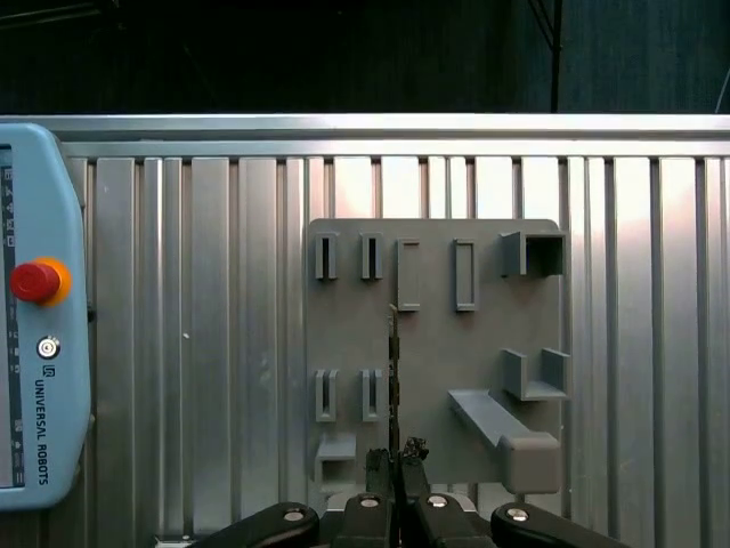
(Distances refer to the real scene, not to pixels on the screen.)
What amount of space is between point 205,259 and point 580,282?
311 millimetres

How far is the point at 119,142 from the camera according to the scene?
1.225 ft

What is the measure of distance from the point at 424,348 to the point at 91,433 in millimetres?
284

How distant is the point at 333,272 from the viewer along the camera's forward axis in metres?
0.346

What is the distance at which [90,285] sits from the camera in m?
0.371

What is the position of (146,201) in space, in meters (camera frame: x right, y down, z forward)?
(-0.179, -0.065, 0.371)

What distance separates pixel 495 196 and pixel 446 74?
94.6cm

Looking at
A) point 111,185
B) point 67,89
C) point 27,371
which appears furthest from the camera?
point 67,89

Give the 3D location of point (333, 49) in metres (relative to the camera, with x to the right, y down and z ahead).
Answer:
(-0.078, -0.604, 1.179)

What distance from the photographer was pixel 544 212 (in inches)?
14.84

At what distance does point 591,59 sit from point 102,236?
132.7cm

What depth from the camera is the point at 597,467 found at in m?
0.375

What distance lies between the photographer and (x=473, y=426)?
0.299 m

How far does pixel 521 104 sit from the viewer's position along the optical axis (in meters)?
1.190

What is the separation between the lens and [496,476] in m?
0.370

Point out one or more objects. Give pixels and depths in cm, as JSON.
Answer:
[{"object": "grey fixture plate", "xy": [439, 364], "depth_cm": 36.8}]

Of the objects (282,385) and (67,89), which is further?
(67,89)

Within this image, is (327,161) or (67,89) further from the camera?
(67,89)
